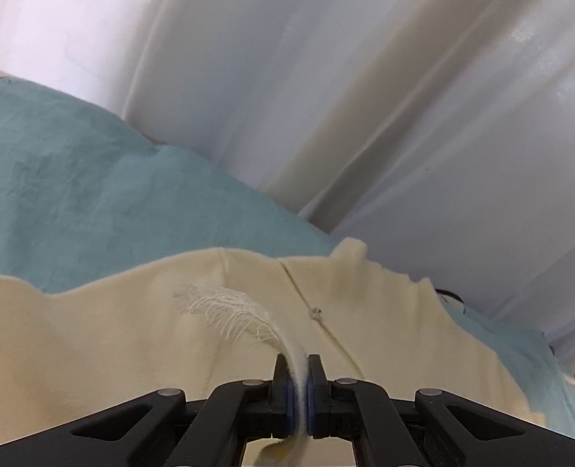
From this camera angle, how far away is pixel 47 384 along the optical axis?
0.152 m

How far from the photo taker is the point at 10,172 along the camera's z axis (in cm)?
23.6

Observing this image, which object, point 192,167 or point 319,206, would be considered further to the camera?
point 319,206

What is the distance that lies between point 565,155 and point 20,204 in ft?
1.921

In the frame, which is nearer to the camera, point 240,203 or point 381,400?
point 381,400

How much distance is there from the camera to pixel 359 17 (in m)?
0.305

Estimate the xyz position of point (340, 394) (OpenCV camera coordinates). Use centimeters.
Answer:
(1.5, 4.6, 10.3)

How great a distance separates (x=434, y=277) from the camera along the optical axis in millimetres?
568

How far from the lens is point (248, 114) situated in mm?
396

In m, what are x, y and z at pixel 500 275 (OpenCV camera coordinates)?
(0.348, 0.063, 0.557)

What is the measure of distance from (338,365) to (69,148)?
11.09 inches

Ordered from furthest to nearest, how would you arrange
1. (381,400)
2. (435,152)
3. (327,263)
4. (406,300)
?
(435,152) > (406,300) > (327,263) > (381,400)

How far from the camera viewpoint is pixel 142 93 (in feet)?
1.234

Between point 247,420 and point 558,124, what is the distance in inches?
19.09

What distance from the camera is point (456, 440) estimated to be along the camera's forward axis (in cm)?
6.5

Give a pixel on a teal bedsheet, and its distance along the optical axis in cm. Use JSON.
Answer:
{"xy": [36, 162], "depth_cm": 25.6}

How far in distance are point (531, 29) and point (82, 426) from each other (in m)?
0.464

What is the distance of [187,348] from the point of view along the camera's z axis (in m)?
0.219
